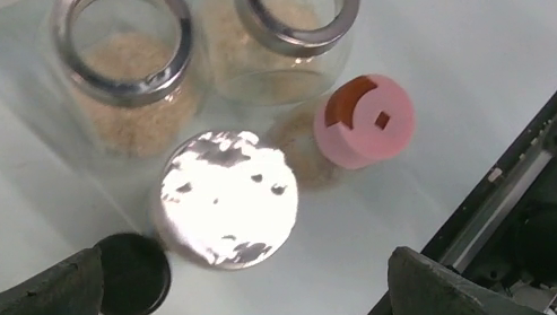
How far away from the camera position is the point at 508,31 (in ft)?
1.444

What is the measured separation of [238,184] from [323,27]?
11.7 cm

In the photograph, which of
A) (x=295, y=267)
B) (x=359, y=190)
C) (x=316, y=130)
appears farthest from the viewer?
(x=359, y=190)

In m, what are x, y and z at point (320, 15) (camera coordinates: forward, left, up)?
(0.272, -0.022, 0.077)

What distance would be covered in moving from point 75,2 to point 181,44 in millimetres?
53

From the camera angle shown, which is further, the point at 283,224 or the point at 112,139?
the point at 112,139

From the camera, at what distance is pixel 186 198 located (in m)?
0.186

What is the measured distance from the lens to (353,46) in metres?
0.391

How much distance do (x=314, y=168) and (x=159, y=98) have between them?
0.148m

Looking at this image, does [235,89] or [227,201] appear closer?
[227,201]

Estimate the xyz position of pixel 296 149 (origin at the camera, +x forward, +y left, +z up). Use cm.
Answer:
(36.0, -1.3, 0.5)

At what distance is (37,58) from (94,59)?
11.3cm

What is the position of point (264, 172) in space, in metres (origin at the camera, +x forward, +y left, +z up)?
(0.198, 0.006, -0.006)

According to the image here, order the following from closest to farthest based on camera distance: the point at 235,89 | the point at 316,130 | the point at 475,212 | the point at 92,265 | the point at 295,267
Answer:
the point at 92,265 < the point at 316,130 < the point at 235,89 < the point at 295,267 < the point at 475,212

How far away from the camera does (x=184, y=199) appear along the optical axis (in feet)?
0.608

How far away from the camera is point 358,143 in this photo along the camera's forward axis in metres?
0.260

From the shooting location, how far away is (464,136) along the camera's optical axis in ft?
1.344

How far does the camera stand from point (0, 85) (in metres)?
0.310

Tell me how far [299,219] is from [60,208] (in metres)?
0.165

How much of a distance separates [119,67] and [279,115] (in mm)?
149

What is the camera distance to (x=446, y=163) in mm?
400

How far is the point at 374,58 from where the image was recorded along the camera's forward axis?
39.6 centimetres

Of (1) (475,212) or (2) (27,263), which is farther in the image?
(1) (475,212)
